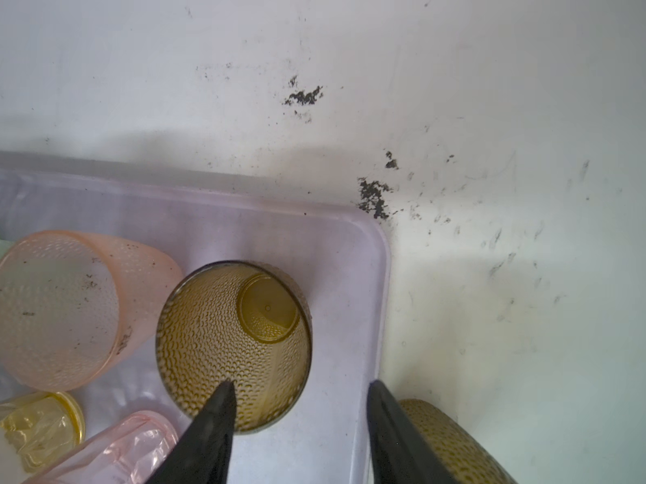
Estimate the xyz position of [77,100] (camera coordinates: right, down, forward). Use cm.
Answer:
(-19.9, -10.7, 20.5)

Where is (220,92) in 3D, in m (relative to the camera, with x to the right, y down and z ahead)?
(-0.080, -0.108, 0.204)

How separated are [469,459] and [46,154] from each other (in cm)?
34.4

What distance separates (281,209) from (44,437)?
8.59 inches

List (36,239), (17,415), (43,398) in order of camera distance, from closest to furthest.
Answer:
(36,239) < (17,415) < (43,398)

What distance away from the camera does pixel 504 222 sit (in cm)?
20.1

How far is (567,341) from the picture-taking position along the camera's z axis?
0.655ft

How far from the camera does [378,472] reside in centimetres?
8.6

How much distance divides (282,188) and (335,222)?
46 mm

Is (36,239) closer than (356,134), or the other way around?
(36,239)

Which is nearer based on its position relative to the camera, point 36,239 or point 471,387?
point 36,239

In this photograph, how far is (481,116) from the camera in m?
0.202

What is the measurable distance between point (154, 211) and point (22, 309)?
0.299ft

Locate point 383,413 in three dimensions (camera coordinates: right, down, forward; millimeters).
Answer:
(17, 46, 80)

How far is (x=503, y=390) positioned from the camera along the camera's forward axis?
0.200 meters

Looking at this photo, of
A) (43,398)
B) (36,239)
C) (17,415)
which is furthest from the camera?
(43,398)

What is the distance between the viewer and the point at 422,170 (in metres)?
0.202

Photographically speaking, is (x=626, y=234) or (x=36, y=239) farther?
(x=626, y=234)

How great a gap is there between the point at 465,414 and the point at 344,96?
228 millimetres

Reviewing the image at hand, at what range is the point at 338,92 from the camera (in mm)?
203

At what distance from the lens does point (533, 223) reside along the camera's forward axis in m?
0.200

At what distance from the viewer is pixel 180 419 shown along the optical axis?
0.664ft

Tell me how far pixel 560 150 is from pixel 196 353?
264 millimetres
